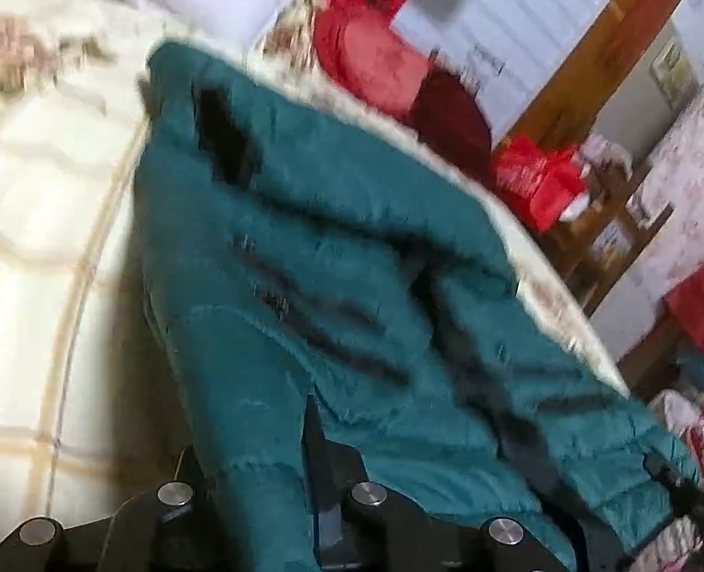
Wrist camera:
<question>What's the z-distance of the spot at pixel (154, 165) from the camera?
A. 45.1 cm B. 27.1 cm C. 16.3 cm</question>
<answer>B.</answer>
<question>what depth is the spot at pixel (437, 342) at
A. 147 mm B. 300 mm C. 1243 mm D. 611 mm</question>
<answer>B.</answer>
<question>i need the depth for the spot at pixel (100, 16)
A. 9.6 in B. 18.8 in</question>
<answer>B.</answer>
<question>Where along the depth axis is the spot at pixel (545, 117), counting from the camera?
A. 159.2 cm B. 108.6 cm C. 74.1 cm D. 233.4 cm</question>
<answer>A.</answer>
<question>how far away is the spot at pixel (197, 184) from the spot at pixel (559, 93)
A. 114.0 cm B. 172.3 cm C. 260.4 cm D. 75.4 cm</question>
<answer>B.</answer>
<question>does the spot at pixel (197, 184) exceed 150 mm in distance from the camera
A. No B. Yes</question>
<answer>B.</answer>
